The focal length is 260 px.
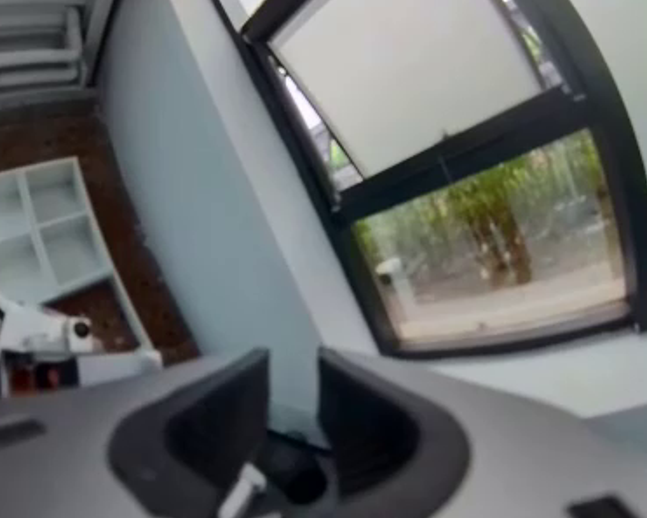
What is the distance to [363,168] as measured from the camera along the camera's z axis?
3.759 feet

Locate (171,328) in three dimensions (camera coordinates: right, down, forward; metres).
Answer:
(-0.932, 0.463, 1.476)

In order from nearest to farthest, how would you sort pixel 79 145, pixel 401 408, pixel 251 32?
1. pixel 401 408
2. pixel 251 32
3. pixel 79 145

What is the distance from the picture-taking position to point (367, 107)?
3.161 ft

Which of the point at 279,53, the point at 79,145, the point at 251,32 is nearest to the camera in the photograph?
the point at 251,32

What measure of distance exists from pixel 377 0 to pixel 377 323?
1210 mm

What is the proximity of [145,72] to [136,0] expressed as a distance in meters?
0.415

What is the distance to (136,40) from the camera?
804mm

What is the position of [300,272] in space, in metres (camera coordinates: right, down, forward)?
(-0.070, 0.044, 0.825)

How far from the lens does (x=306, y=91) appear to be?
0.969 m

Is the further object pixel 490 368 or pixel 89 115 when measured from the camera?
pixel 89 115

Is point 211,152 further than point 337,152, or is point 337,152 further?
point 337,152

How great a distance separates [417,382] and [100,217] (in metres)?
1.824

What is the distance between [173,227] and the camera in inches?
45.55

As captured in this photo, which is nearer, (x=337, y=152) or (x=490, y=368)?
(x=490, y=368)

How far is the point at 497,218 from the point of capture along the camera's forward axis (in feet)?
2.771

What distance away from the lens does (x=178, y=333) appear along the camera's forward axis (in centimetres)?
150.3

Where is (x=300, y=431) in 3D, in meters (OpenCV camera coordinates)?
(-0.090, 0.849, 1.196)

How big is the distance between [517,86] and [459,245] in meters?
0.612

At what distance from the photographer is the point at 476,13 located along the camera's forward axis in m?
0.601

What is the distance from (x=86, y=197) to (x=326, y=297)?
125.4cm

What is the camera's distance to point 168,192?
1070mm

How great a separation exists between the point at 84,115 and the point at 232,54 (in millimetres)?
1357
